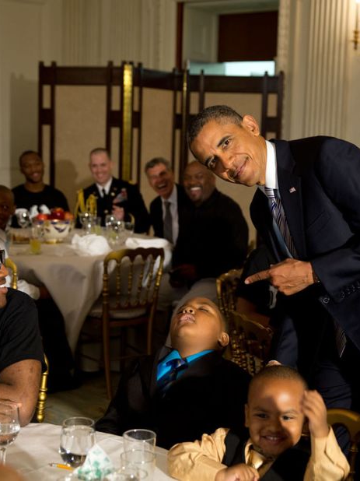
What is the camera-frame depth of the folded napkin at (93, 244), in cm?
495.7
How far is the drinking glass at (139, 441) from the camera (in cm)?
166.6
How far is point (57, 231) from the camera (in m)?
5.26
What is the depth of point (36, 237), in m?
5.29
